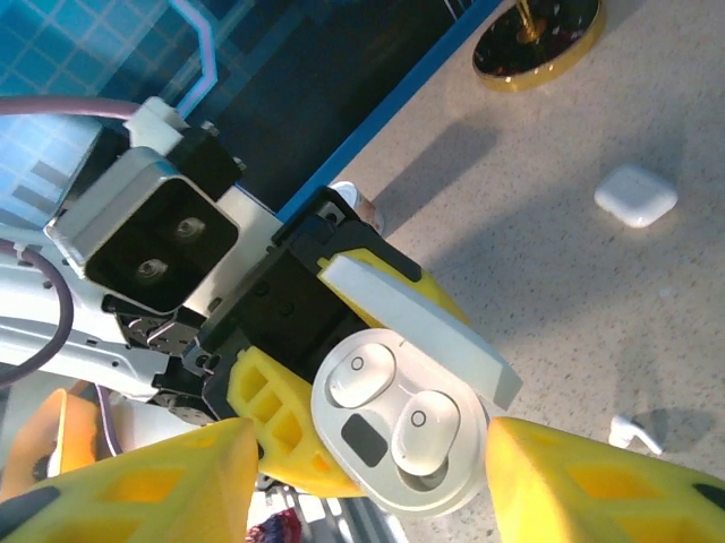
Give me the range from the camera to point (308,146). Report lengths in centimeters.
Approx. 72.0 cm.
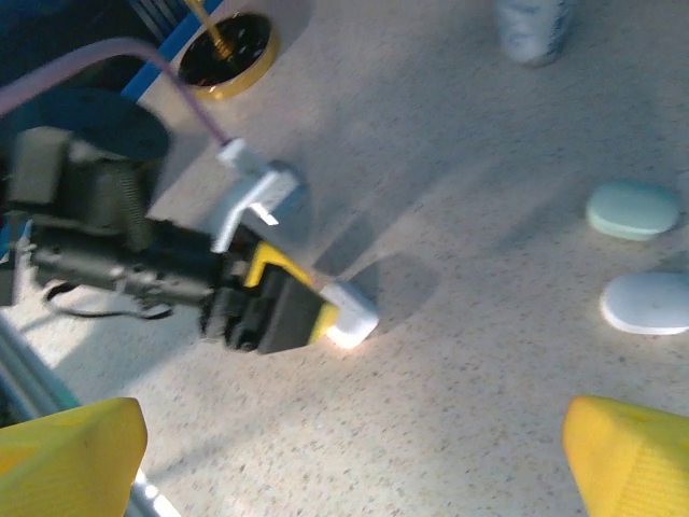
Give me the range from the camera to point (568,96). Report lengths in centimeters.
Approx. 40.3 cm.
